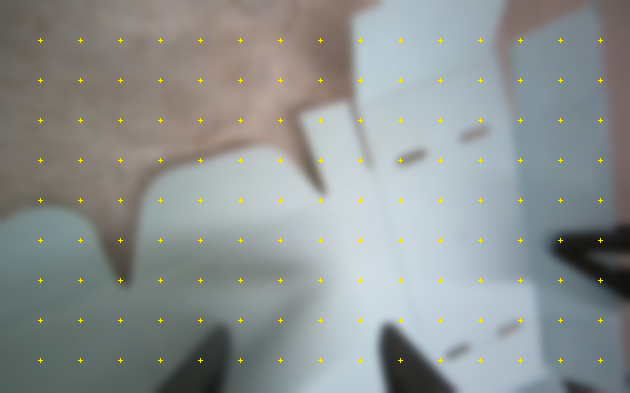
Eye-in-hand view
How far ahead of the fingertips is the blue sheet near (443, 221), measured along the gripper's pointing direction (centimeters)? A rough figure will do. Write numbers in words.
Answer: Seven centimetres.
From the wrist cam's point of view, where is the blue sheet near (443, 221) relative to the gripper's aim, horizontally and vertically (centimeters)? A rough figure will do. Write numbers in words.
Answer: Ten centimetres to the right, one centimetre up.
